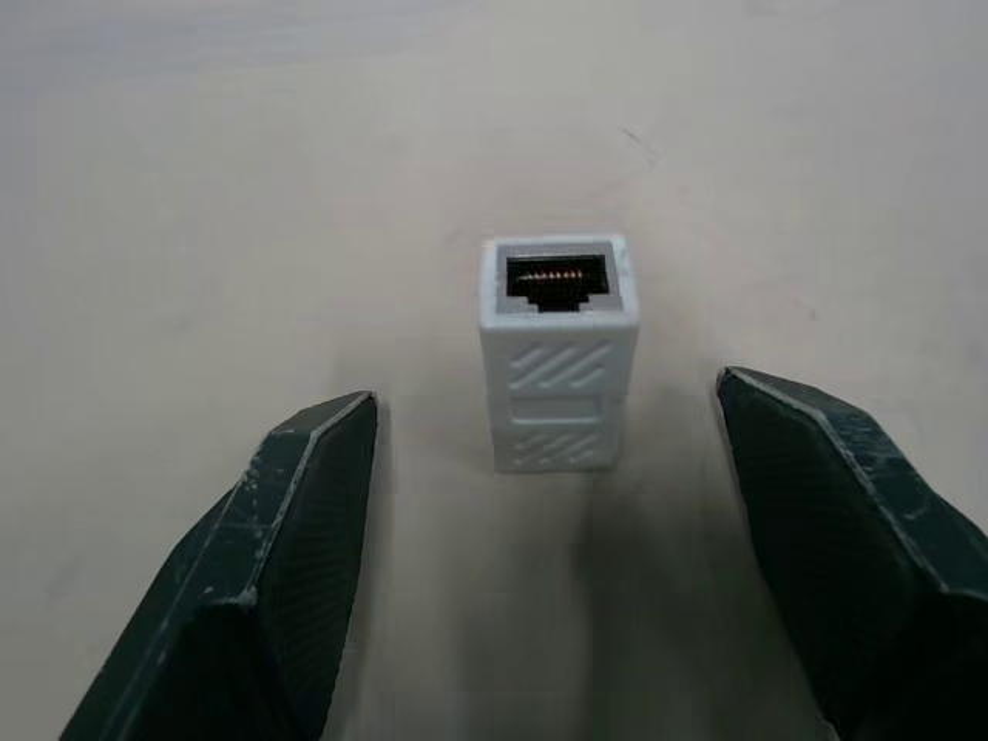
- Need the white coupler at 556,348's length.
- 3.6 centimetres.
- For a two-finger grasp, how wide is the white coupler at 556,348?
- 2.0 centimetres.
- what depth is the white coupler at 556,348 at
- 8.1 centimetres.
